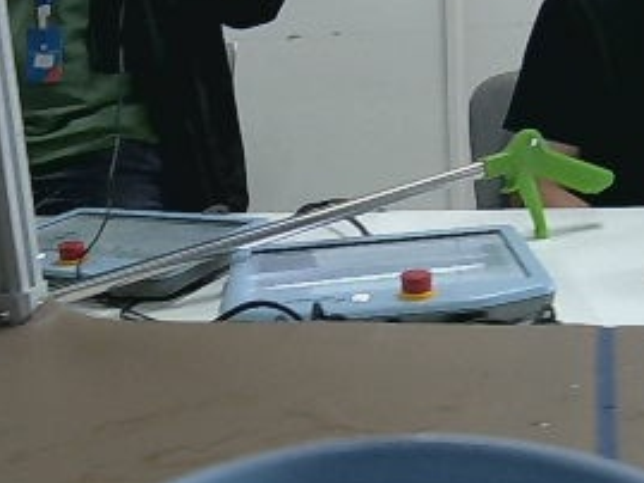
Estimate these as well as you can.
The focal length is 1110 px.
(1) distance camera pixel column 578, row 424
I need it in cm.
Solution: Pixel column 578, row 424 sits 56.7 cm from the camera.
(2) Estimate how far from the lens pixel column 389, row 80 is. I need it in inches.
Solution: Measured from the camera, pixel column 389, row 80 is 101.9 in away.
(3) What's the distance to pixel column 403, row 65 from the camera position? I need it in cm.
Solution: The z-distance from the camera to pixel column 403, row 65 is 257.5 cm.
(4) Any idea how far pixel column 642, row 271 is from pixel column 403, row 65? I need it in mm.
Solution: As the crow flies, pixel column 642, row 271 to pixel column 403, row 65 is 1550 mm.
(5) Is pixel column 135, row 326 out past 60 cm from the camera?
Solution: Yes.
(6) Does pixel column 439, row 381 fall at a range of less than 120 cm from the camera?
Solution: Yes.
